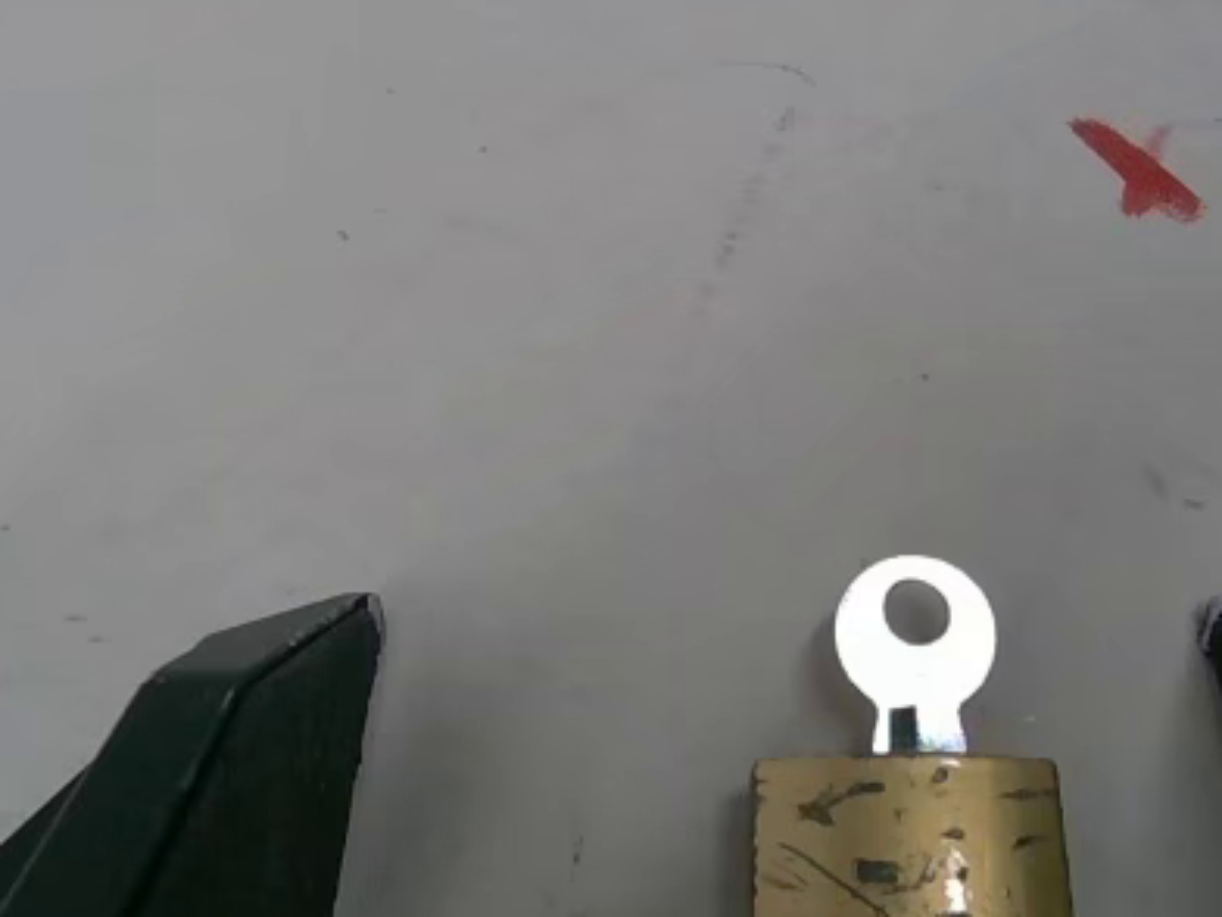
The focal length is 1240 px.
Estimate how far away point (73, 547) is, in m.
0.109
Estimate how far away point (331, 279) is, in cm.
12.1
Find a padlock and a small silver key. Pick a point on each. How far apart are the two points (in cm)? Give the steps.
Padlock: pixel (918, 915), depth ≈ 8.4 cm
Small silver key: pixel (911, 647), depth ≈ 9.7 cm
Offset across the image ≈ 1.8 cm
Depth offset = 9.7 - 8.4 = 1.3 cm
Total distance = √(offset across the image² + depth offset²) = √(1.8² + 1.3²) = 2.2 cm
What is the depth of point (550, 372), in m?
0.116
